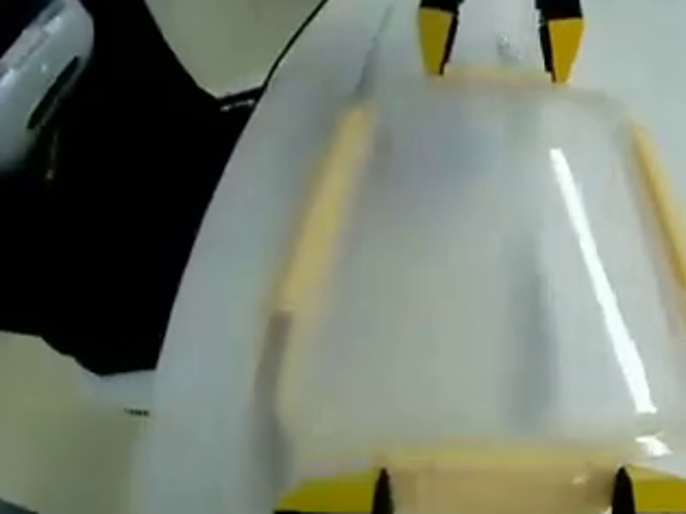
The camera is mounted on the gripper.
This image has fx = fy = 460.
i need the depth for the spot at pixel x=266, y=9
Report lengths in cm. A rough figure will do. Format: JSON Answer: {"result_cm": 263}
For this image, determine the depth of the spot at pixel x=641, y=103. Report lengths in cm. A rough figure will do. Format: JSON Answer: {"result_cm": 35}
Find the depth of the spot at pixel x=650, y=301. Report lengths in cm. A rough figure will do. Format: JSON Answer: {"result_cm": 22}
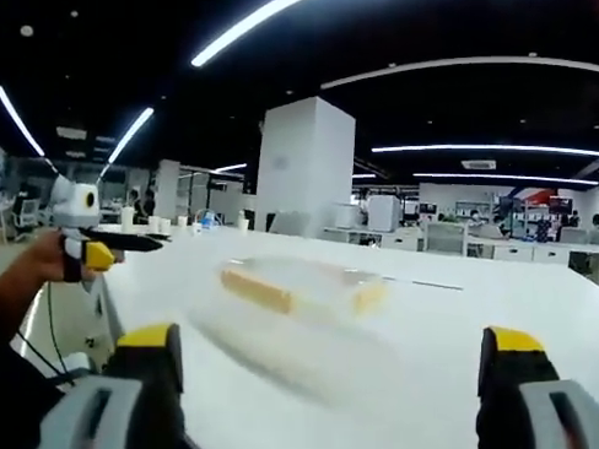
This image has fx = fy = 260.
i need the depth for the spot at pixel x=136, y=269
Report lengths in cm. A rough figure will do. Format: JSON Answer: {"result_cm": 52}
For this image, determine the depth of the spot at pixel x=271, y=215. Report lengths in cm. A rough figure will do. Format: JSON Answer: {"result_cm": 321}
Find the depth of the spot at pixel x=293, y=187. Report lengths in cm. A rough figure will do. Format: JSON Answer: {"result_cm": 345}
